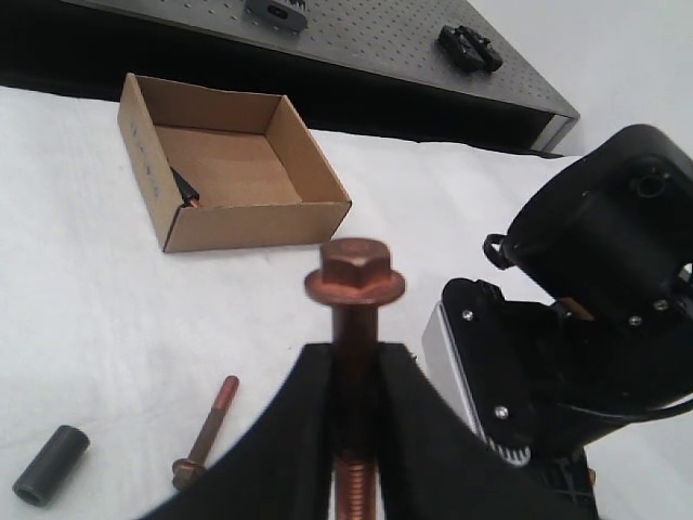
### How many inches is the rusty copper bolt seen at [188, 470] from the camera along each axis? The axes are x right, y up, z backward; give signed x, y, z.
(-3.3, -4.9, -11.2)

